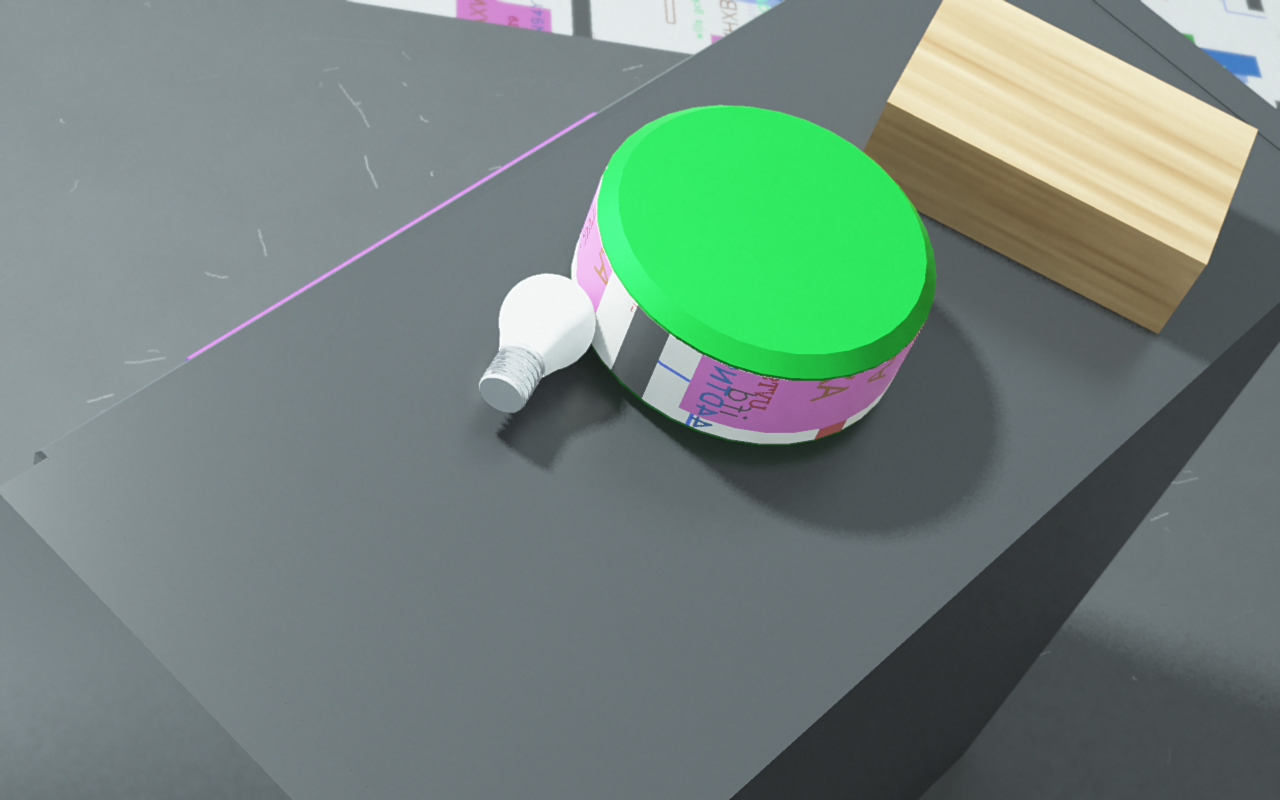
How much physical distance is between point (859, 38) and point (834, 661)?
0.681ft

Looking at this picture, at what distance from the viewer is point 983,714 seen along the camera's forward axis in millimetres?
864

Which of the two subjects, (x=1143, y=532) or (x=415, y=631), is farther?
(x=1143, y=532)

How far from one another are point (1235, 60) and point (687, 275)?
2.225m

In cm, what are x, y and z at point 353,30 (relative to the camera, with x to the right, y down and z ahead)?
(-13.2, -17.1, 108.2)

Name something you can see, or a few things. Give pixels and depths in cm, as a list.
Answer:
- can (753,274): 54.9 cm

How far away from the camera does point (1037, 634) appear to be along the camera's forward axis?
80.0 cm

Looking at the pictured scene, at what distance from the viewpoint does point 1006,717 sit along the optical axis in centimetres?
94.7

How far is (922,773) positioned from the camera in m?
0.842

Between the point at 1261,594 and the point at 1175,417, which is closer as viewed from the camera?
the point at 1175,417

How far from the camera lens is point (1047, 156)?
23.96 inches

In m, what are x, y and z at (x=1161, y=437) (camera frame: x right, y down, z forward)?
(0.146, 0.010, 0.656)

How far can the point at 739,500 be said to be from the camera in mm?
553

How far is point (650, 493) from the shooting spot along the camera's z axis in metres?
0.547

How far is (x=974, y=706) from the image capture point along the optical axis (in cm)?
81.0

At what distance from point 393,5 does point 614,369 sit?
1842 mm

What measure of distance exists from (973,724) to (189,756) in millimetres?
423

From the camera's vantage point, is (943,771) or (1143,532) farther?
(1143,532)
